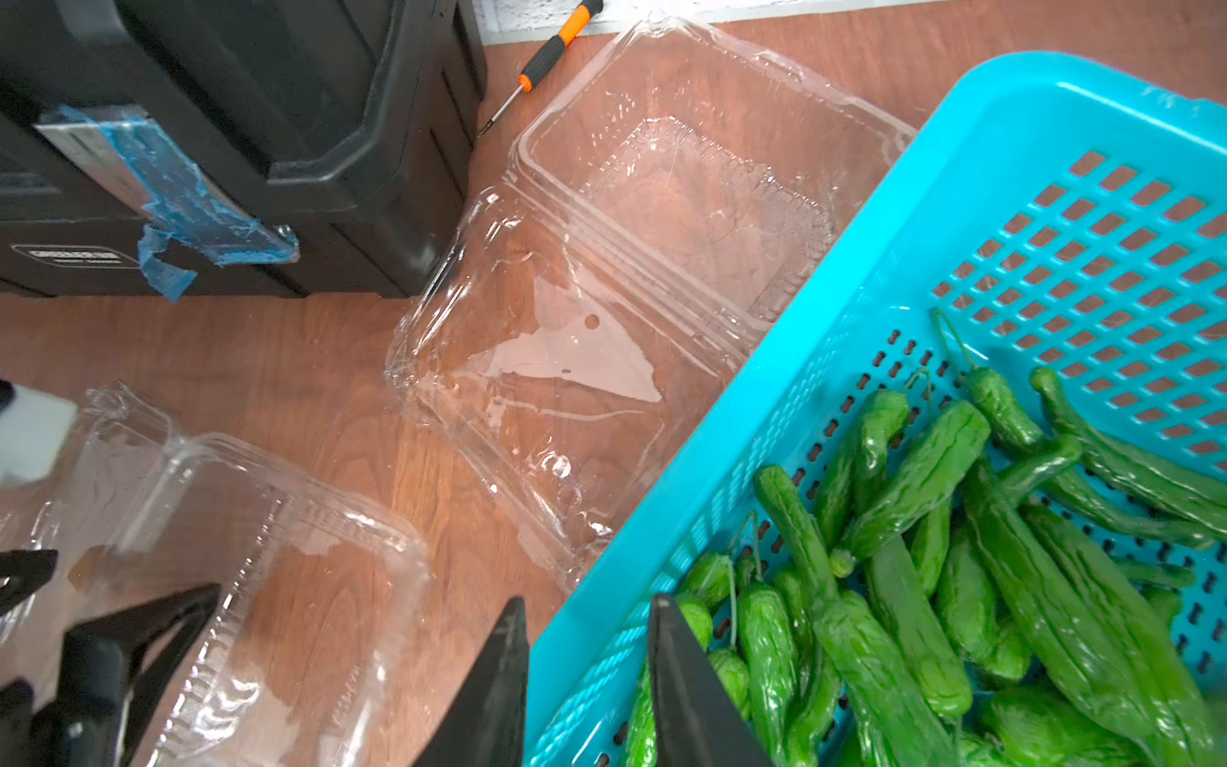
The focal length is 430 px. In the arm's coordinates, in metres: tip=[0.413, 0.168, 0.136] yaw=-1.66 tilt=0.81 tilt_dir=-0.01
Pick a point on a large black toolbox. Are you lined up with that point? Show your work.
Large black toolbox: pixel (231, 132)
Where the gripper would land if lowered vertically: (607, 615)
Gap right in the picture ≈ -0.126 m
Gap up in the picture ≈ 0.135 m
Picture right, in the arm's axes = (cos(yaw), sin(yaw)) = (cos(-1.66), sin(-1.66)) = (-0.089, -0.996)
Picture up, in the arm's axes = (-sin(yaw), cos(yaw)) = (0.996, -0.089)
Move = gap right × picture right + gap up × picture up = -0.126 × (-0.089, -0.996) + 0.135 × (0.996, -0.089) = (0.146, 0.113) m
New position = tip + move = (0.413, 0.168) + (0.146, 0.113) = (0.559, 0.281) m
Length of the move = √(0.146² + 0.113²) = 0.185 m
Lined up (within 0.02 m)? 0.185 ≥ 0.02, so no
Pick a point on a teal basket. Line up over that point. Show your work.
Teal basket: pixel (1062, 132)
Where the gripper would land if lowered vertically: (607, 615)
Gap right in the picture ≈ 0.163 m
Gap up in the picture ≈ 0.148 m
Picture right, in the arm's axes = (cos(yaw), sin(yaw)) = (cos(-1.66), sin(-1.66)) = (-0.089, -0.996)
Picture up, in the arm's axes = (-sin(yaw), cos(yaw)) = (0.996, -0.089)
Move = gap right × picture right + gap up × picture up = 0.163 × (-0.089, -0.996) + 0.148 × (0.996, -0.089) = (0.133, -0.176) m
New position = tip + move = (0.413, 0.168) + (0.133, -0.176) = (0.546, -0.008) m
Length of the move = √(0.133² + (-0.176)²) = 0.221 m
Lined up already (within 0.02 m)? 0.221 ≥ 0.02, so no
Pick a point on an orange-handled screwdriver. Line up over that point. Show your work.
Orange-handled screwdriver: pixel (551, 52)
Where the gripper would land if lowered vertically: (607, 615)
Gap right in the picture ≈ -0.049 m
Gap up in the picture ≈ 0.330 m
Picture right, in the arm's axes = (cos(yaw), sin(yaw)) = (cos(-1.66), sin(-1.66)) = (-0.089, -0.996)
Picture up, in the arm's axes = (-sin(yaw), cos(yaw)) = (0.996, -0.089)
Move = gap right × picture right + gap up × picture up = -0.049 × (-0.089, -0.996) + 0.330 × (0.996, -0.089) = (0.333, 0.019) m
New position = tip + move = (0.413, 0.168) + (0.333, 0.019) = (0.746, 0.187) m
Length of the move = √(0.333² + 0.019²) = 0.334 m
Lined up already (within 0.02 m)? 0.334 ≥ 0.02, so no
